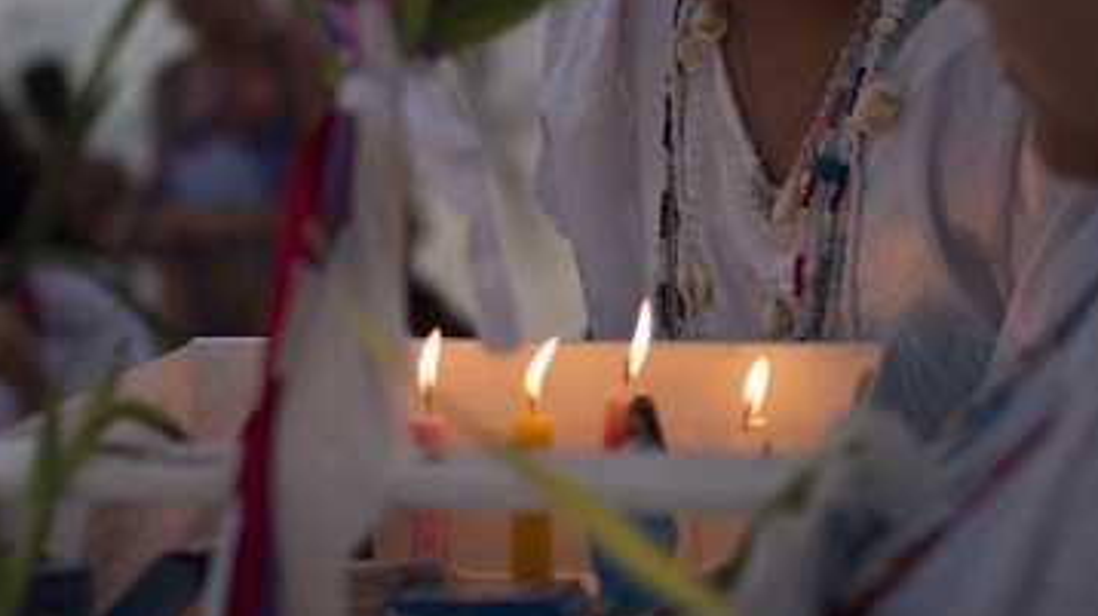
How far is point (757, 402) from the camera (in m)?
2.062
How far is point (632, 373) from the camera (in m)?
2.082
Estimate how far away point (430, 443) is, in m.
2.129
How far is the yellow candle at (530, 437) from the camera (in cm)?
205.1
